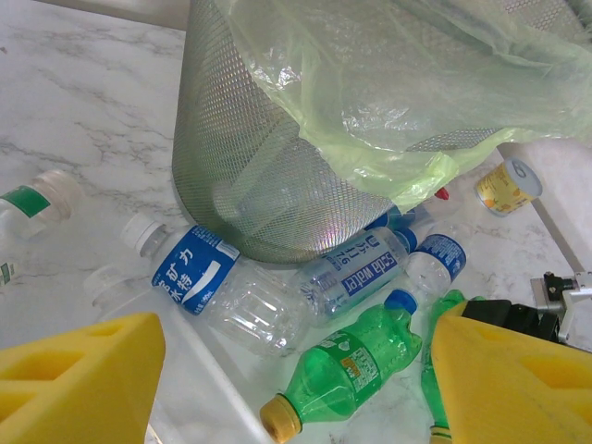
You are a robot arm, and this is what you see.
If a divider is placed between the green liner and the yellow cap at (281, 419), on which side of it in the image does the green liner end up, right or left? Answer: Right.
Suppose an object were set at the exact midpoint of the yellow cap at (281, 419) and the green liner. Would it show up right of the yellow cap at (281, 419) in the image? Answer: Yes.
